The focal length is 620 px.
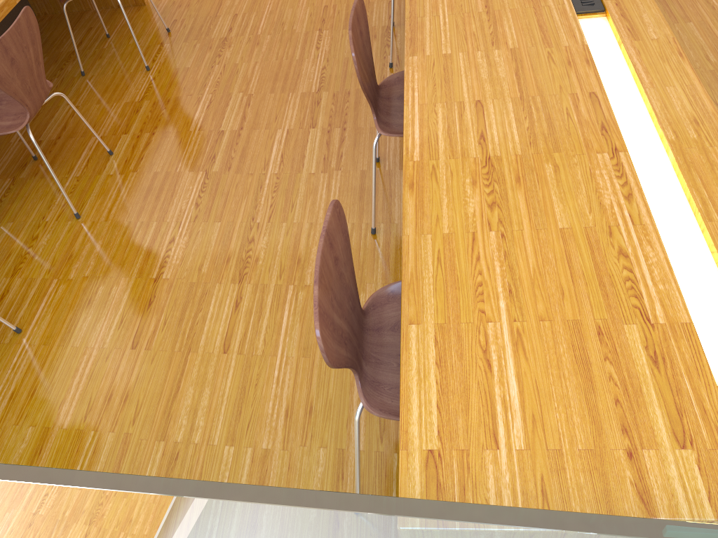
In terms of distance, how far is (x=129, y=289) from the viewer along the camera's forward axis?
2.18 metres

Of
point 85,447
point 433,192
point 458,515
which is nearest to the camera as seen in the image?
point 458,515

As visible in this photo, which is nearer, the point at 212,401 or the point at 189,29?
the point at 212,401

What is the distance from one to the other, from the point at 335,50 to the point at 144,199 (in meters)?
1.28

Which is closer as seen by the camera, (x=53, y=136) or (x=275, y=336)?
(x=275, y=336)

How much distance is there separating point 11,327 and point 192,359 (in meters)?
0.65

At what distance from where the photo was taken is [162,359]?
1955mm

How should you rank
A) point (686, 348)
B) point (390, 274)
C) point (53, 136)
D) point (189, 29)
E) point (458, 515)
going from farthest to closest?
point (189, 29) → point (53, 136) → point (390, 274) → point (686, 348) → point (458, 515)

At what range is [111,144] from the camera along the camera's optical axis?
9.21 feet

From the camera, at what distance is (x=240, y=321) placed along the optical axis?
202 centimetres

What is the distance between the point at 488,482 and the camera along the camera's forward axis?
0.96 m

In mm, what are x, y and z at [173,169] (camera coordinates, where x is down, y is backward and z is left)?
(-422, -2626, 783)

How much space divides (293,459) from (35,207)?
1645 millimetres

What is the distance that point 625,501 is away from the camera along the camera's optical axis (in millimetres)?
916

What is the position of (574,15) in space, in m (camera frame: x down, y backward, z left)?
(-0.77, -1.89, -0.65)

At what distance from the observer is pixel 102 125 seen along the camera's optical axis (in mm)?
2924

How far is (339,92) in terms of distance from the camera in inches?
113

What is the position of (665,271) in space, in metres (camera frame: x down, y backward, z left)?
(0.00, -1.19, -0.59)

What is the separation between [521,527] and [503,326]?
456 mm

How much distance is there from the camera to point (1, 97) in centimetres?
245

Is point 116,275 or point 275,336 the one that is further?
point 116,275

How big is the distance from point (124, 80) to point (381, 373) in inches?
98.6

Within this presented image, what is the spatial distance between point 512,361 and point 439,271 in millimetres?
250
